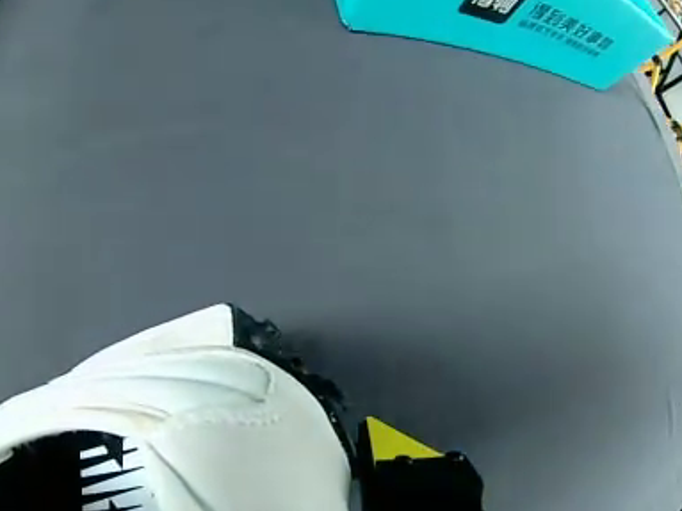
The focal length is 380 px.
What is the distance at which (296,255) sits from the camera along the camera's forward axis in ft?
0.790

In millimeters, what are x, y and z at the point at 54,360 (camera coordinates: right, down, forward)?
(-185, 64, 182)

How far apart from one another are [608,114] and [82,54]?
622 millimetres

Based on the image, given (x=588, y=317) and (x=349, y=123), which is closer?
(x=349, y=123)

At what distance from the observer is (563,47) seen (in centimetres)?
32.5

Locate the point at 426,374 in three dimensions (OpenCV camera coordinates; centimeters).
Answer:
(5.9, 8.2, 24.4)

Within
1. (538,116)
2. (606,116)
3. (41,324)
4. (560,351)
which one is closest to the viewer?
(41,324)

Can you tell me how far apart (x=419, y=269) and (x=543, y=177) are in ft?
0.588

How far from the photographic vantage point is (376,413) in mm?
229

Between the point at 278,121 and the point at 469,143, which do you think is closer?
the point at 278,121

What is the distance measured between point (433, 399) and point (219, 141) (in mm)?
235

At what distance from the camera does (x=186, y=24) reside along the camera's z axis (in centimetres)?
26.4

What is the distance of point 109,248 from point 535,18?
16.68 inches

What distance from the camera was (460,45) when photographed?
333 mm

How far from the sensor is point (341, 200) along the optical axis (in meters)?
0.258

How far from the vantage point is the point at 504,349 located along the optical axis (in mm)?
266

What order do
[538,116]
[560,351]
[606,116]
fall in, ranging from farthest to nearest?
[606,116]
[538,116]
[560,351]

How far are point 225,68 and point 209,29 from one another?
53 millimetres

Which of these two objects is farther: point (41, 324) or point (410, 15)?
point (410, 15)

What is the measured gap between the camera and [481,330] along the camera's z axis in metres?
0.264

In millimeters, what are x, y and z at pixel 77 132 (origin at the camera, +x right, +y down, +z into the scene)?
(-196, -96, 219)

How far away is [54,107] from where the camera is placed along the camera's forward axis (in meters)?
0.217

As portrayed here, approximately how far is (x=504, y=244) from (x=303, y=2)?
290 mm
